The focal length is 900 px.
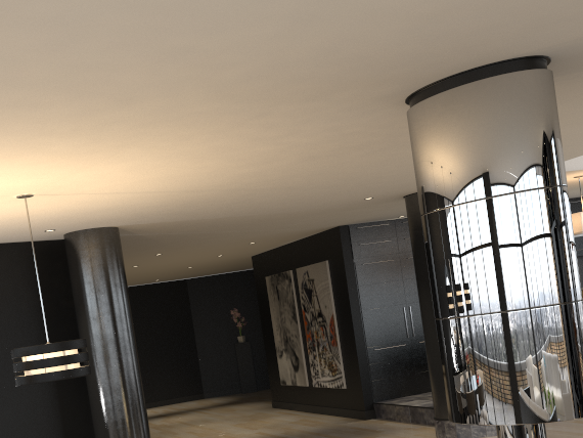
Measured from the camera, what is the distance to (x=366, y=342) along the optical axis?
1260 centimetres

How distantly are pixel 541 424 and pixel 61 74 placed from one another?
3.07 meters

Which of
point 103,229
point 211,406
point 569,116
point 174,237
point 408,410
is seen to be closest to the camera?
point 569,116

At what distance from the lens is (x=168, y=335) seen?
19.9m

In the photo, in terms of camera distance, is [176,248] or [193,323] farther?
[193,323]

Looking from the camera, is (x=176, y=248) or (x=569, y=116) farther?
(x=176, y=248)

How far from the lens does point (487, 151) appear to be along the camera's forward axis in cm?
479

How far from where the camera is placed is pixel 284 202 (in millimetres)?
9123

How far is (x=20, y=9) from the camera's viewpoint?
3.01 metres

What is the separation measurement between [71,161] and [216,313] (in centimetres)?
1497

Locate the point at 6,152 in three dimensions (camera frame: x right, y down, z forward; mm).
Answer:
(-1563, -361, 4986)

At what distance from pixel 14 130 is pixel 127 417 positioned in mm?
4713

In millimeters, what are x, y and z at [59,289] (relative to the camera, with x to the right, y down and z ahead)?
(-2368, 704, 9125)

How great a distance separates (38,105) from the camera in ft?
13.7

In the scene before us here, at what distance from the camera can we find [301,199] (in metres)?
9.09

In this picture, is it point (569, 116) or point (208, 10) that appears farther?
point (569, 116)

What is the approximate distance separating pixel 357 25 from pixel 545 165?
1473 millimetres

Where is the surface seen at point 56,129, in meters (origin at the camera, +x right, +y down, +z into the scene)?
(-1.19, -0.45, 4.65)

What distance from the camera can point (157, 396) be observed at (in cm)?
1960

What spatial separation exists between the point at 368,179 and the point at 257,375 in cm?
1241

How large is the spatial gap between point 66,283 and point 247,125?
4563 millimetres

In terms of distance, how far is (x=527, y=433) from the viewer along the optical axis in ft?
15.9

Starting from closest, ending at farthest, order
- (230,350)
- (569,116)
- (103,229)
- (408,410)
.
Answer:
(569,116)
(103,229)
(408,410)
(230,350)
